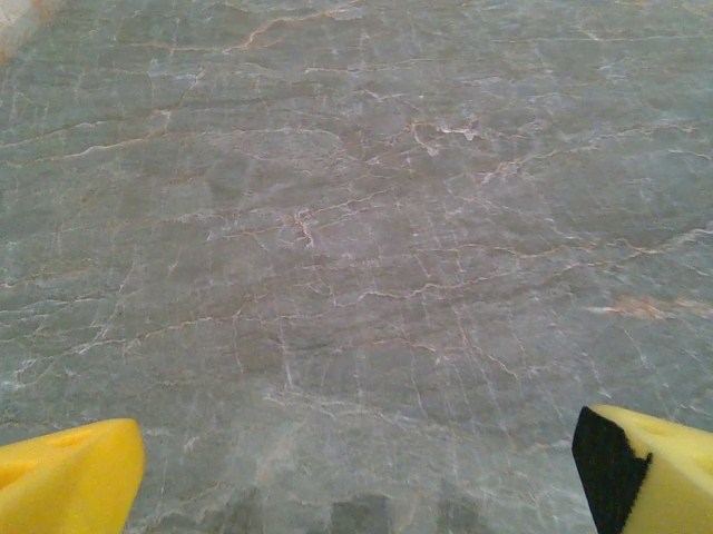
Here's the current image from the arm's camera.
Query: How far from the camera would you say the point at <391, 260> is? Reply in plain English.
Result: 8.0 inches.
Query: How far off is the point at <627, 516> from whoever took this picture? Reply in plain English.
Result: Estimated at 3.0 inches.
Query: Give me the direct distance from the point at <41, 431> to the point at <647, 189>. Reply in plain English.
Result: ~11.7 inches
